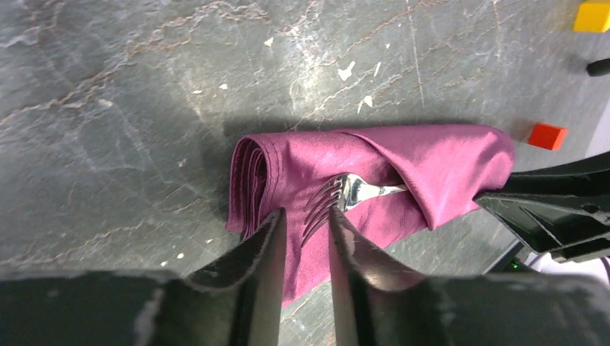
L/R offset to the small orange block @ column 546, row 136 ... 272 mm to the right
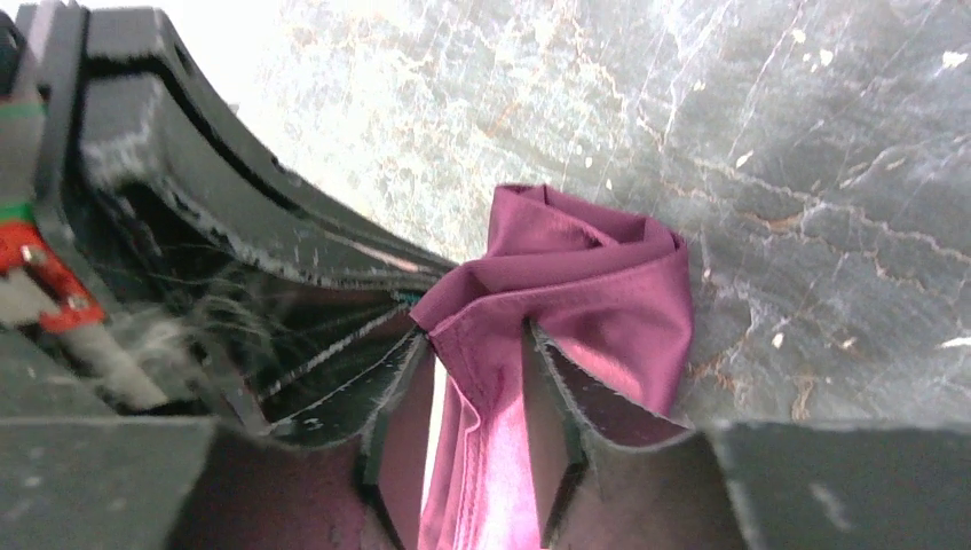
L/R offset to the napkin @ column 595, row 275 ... 34 mm to the right
